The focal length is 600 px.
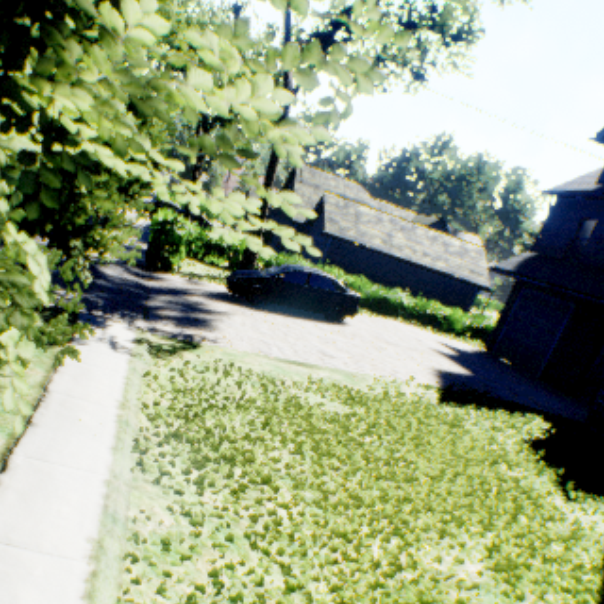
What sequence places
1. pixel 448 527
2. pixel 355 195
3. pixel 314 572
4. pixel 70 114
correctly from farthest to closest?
1. pixel 355 195
2. pixel 448 527
3. pixel 314 572
4. pixel 70 114

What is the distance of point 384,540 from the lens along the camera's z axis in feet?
25.6

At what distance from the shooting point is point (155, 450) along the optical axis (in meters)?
8.38

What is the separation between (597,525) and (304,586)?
5.96 metres

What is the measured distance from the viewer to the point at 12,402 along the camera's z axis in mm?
1615

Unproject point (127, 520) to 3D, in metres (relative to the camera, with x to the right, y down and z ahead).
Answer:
(-1.97, 2.46, 6.35)

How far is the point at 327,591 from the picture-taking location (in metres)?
6.29

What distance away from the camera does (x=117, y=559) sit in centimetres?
553

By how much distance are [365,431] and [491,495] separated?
2504 mm

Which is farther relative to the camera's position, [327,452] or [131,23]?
[327,452]

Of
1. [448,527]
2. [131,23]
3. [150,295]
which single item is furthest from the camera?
[150,295]

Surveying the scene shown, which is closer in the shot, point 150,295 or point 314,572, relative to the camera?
point 314,572

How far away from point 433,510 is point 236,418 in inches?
150

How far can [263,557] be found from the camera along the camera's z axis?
6612 mm

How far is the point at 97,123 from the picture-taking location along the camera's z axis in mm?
1613

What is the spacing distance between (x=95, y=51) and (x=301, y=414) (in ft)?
34.5

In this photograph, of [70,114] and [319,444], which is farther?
[319,444]

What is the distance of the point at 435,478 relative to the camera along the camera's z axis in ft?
33.3

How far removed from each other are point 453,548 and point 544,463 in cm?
549

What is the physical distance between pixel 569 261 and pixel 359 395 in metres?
14.5

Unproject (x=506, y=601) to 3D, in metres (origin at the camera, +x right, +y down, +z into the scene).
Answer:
(2.40, 3.54, 7.02)

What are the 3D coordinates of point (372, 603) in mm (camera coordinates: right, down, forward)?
(780, 3308, 6349)

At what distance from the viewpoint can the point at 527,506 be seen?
10.2 m
